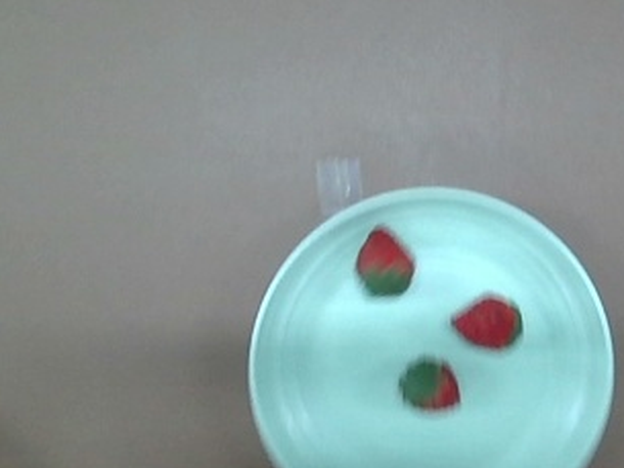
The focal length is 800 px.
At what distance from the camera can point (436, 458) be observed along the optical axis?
17.22 inches

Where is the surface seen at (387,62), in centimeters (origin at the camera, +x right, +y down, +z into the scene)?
(4.3, -9.3, 44.5)

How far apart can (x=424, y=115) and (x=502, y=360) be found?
144 millimetres

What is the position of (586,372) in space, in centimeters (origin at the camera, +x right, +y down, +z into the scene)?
(15.2, 7.7, 42.0)

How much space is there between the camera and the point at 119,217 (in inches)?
18.10

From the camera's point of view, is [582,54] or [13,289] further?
[13,289]

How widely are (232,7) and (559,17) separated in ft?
0.583

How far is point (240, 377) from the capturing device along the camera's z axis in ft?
1.494

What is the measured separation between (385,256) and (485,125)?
0.092m

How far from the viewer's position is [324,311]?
44.1cm

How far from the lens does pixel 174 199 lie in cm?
45.7

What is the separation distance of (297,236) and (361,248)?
3.8 cm

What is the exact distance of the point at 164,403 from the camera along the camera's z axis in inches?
18.09

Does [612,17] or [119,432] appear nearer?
[612,17]

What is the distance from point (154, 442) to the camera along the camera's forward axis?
0.460 meters

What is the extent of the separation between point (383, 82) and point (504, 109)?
6.8 cm

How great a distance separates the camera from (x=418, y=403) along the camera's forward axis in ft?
1.381

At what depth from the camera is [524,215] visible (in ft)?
1.358

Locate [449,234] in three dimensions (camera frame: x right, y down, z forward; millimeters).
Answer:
(76, 0, 433)

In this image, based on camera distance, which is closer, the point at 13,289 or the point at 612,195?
the point at 612,195
